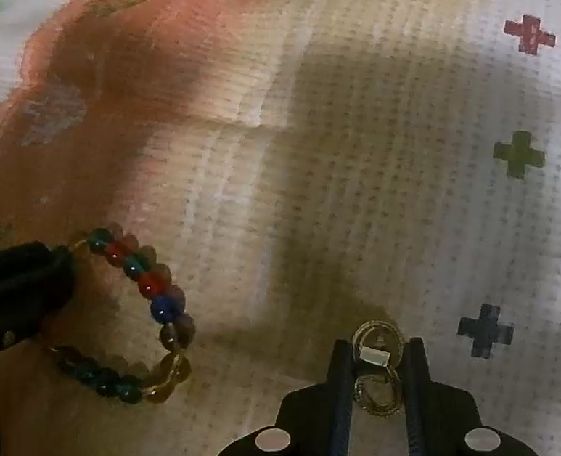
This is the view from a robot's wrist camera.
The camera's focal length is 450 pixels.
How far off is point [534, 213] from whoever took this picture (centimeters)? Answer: About 12 cm
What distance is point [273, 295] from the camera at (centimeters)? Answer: About 13 cm
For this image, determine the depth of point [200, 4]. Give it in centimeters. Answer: About 18 cm
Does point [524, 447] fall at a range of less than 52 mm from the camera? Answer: No
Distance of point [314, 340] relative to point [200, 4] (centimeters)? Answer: About 15 cm
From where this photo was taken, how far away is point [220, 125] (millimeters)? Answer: About 156 mm
